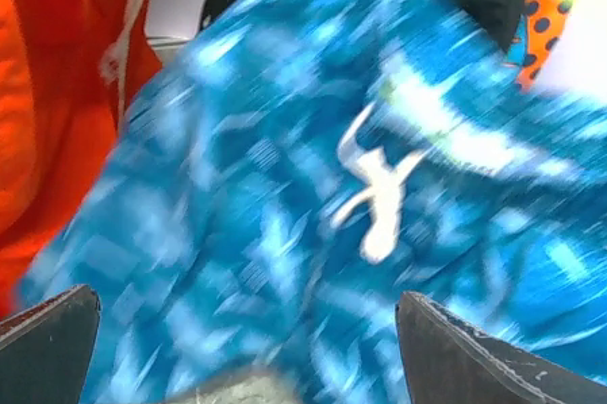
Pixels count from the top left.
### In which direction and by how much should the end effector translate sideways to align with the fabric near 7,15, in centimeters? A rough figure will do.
13 cm left.

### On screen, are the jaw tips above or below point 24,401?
Above.

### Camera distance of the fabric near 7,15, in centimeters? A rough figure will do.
Roughly 26 cm.

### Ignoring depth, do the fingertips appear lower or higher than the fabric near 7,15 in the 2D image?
Lower.

